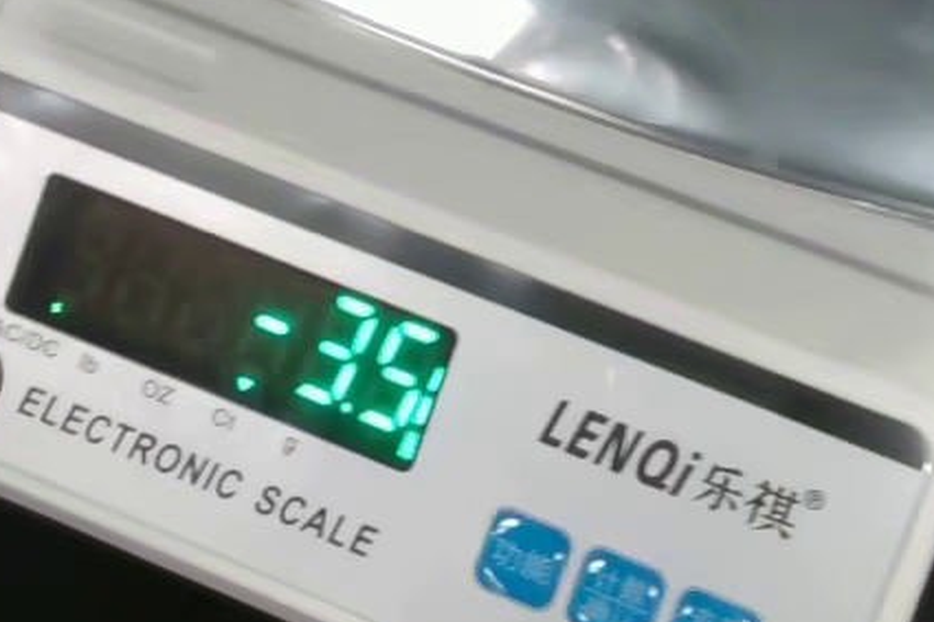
Does the display have a width smaller than 4 cm? Answer yes or no.
Answer: yes
What should the robot do to move the display @ (220, 317) to where the electronic balance @ (348, 240) is? Give the distances along the camera's left/right, up/down and forward/back. Report lengths in cm. Positive means right and up and forward.
Answer: [2.2, 1.3, -0.3]
